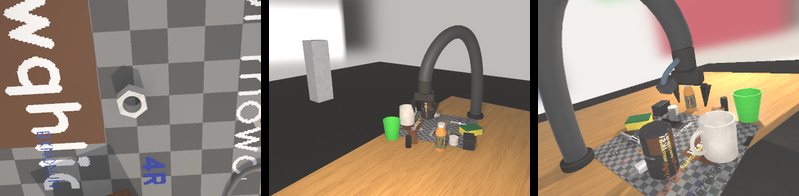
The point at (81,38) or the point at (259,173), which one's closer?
The point at (81,38), it seems.

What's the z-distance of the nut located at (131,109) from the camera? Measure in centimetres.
Roughly 18.4 centimeters.

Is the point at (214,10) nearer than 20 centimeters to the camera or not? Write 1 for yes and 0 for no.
1

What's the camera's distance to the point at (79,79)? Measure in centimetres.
Roughly 18.2 centimeters.

